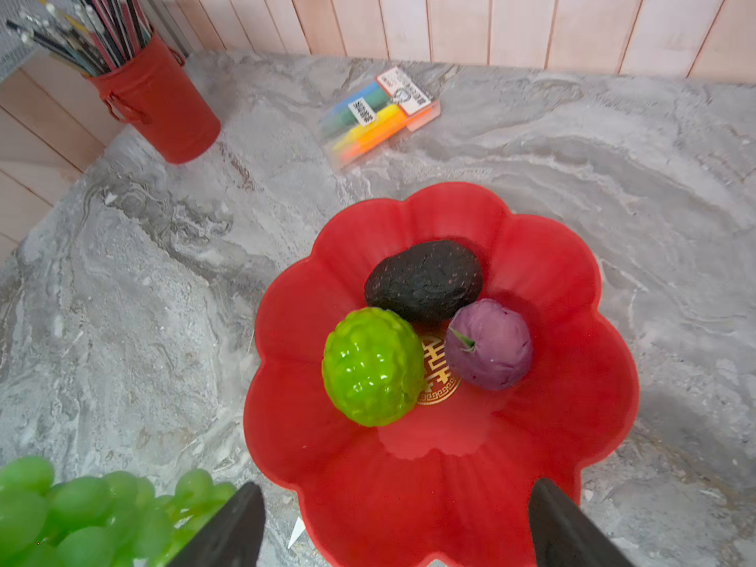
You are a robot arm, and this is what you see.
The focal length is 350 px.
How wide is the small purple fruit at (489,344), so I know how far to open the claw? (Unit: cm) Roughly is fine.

6 centimetres

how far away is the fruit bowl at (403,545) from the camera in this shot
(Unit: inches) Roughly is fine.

8 inches

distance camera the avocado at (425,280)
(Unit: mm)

252 millimetres

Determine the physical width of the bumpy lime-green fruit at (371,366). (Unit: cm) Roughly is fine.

7 centimetres

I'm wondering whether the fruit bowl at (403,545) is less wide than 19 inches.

Yes

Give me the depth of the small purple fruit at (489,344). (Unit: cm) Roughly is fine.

22 centimetres

